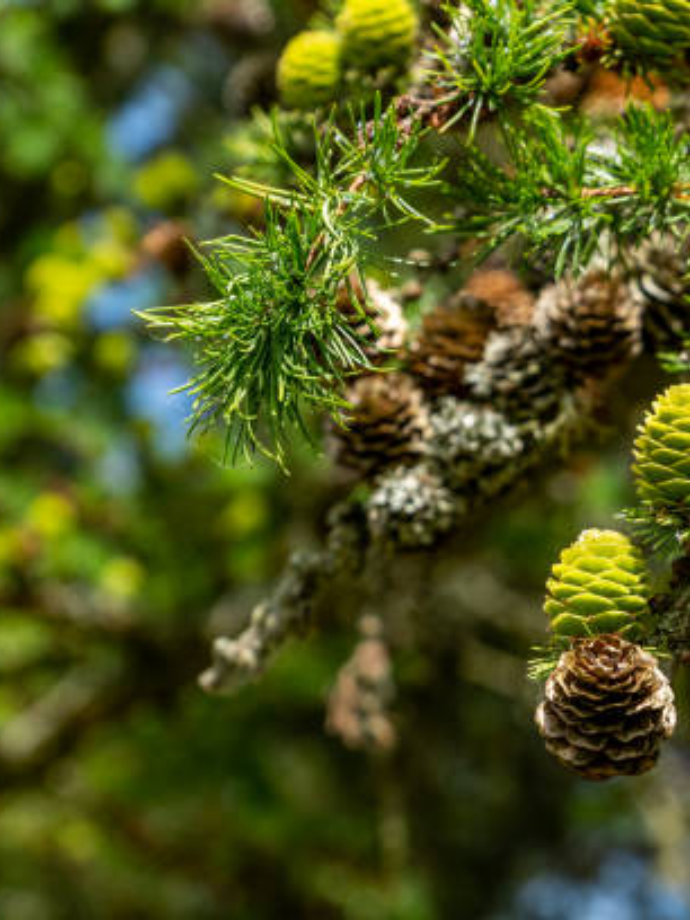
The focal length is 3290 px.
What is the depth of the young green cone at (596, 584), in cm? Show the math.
Edge pixels: (596, 528), (596, 634)
Actual size ≈ 2.1 cm
Size in the image = 634 - 528 = 106 px
Depth = focal length × actual size / size in the image = 3290 × 2.1 / 106 = 65.2 cm
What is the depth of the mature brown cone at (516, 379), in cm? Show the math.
Edge pixels: (464, 383), (563, 383)
Actual size ≈ 2.2 cm
Size in the image = 563 - 464 = 99 px
Depth = focal length × actual size / size in the image = 3290 × 2.2 / 99 = 73.1 cm
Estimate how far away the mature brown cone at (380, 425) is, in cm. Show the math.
Edge pixels: (371, 373), (371, 478)
Actual size ≈ 2.3 cm
Size in the image = 478 - 373 = 105 px
Depth = focal length × actual size / size in the image = 3290 × 2.3 / 105 = 72.1 cm
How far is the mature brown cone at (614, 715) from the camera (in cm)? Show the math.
Edge pixels: (604, 634), (604, 779)
Actual size ≈ 2.8 cm
Size in the image = 779 - 634 = 145 px
Depth = focal length × actual size / size in the image = 3290 × 2.8 / 145 = 63.5 cm
